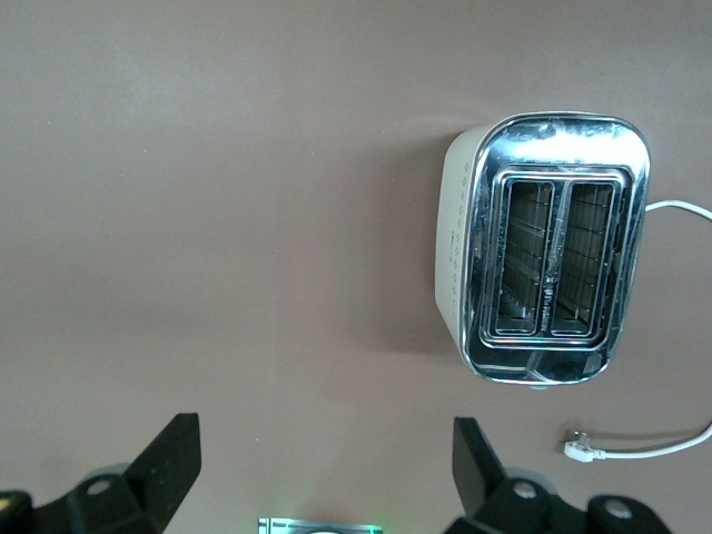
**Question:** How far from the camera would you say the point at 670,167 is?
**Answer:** It's about 533 millimeters away.

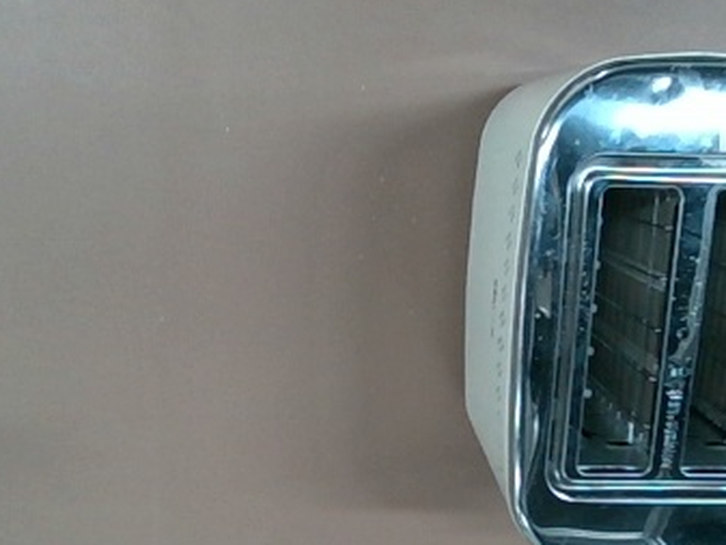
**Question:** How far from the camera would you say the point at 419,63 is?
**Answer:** It's about 541 millimeters away.

